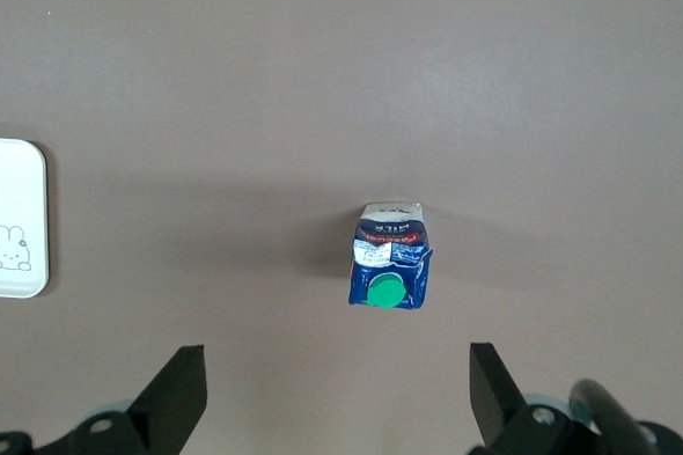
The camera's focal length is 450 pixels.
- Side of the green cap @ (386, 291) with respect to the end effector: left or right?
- Relative to the gripper, the green cap @ (386, 291) is on the right.
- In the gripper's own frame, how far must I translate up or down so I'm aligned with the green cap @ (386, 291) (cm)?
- The up/down move of the end effector in its own frame that lines it up with the green cap @ (386, 291) is 5.9 cm down.
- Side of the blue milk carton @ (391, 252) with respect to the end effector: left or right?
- Relative to the gripper, the blue milk carton @ (391, 252) is on the right.
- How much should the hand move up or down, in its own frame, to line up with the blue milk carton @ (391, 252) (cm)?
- The gripper's vertical error to the blue milk carton @ (391, 252), expressed in its own frame, is 2.5 cm down.
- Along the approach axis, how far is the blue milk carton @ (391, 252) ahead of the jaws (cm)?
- Ignoring sideways offset, the blue milk carton @ (391, 252) is ahead of the fingertips along the approach axis by 23.4 cm.
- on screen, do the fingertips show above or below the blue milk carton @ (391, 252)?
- The fingertips appear below the blue milk carton @ (391, 252) in the image.
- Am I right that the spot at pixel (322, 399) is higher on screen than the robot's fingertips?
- No.
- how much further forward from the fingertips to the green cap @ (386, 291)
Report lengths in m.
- Moving straight along its axis, the tool tip reaches the level of the green cap @ (386, 291) after 0.231 m.
